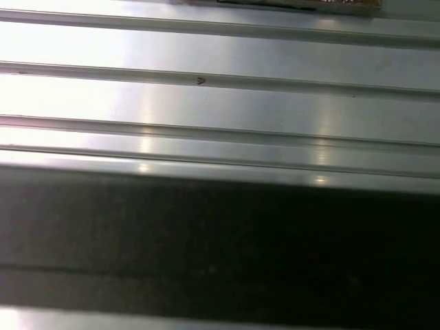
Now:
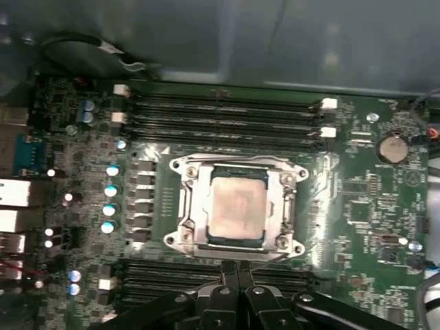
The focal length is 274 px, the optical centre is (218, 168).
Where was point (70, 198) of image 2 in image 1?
out of view
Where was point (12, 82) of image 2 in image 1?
out of view
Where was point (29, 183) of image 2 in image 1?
out of view
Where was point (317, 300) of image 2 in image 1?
on the gripper
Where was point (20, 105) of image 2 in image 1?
out of view
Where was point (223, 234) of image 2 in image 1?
out of view
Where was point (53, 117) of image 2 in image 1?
out of view
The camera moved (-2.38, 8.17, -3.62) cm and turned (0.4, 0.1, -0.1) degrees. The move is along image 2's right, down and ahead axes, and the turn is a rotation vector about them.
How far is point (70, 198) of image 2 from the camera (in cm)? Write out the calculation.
Same point in image 1: out of view, so can't triangulate
Estimated depth ~ 19.1 cm
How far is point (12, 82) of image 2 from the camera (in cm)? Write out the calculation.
Same point in image 1: out of view, so can't triangulate
Estimated depth ~ 15.6 cm
